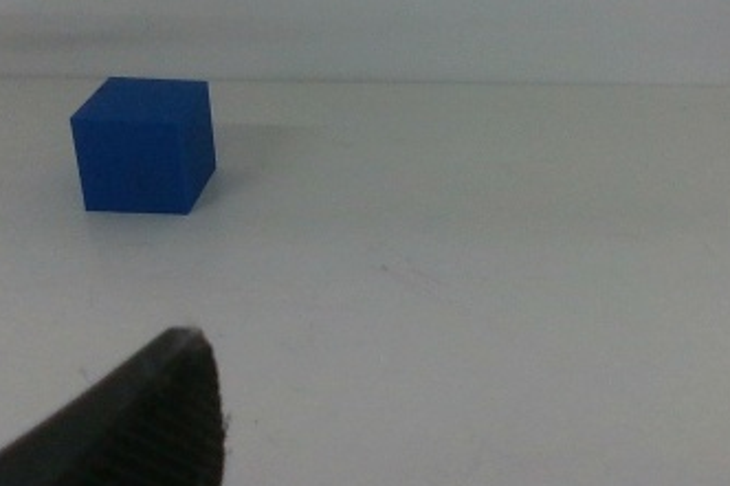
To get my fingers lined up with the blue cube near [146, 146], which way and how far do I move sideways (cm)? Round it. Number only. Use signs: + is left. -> 16
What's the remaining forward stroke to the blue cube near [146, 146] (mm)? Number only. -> 346
